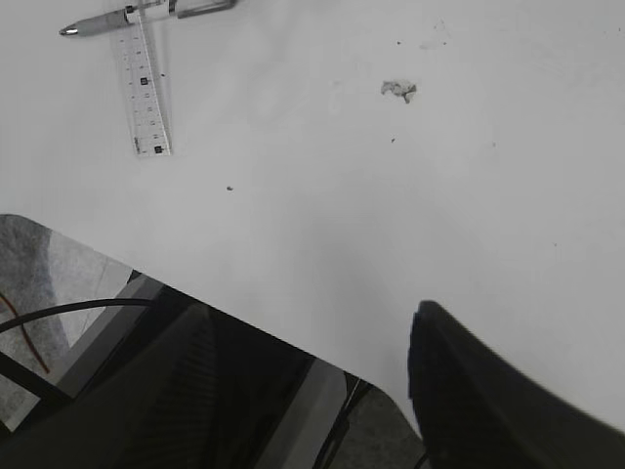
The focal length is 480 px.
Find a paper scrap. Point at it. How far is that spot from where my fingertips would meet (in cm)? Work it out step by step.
Where the fingertips would meet: at (309, 316), depth ≈ 12.1 cm
Paper scrap: at (398, 89), depth ≈ 33.5 cm
Forward = object depth − fingertip depth = 33.5 − 12.1 = 21.4 cm
Right of the fingertips ≈ 6.0 cm
Down from the fingertips ≈ -11.4 cm
Straight-line distance = √(forward² + right² + down²) = √(21.4² + 6.0² + (-11.4)²) = 25.0 cm
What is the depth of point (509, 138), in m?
0.328
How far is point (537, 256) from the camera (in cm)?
33.2
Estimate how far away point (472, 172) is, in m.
0.333
